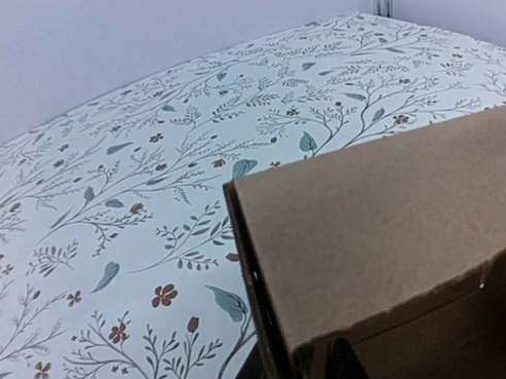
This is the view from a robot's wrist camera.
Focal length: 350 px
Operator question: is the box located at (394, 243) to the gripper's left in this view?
No.

